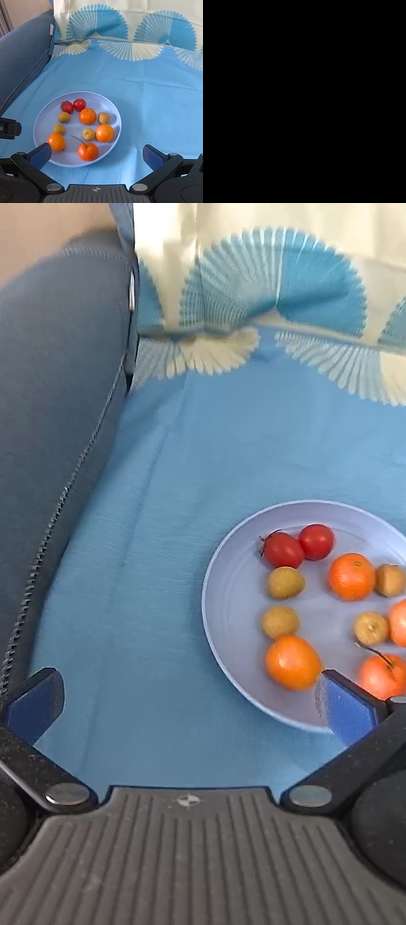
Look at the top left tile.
> Jaw opening for the fruit near 87,116? In centimetres, please. Format: JSON
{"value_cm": 4.1}
> What's the camera depth reading for the fruit near 87,116? In centimetres, please. Format: JSON
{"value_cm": 31.9}
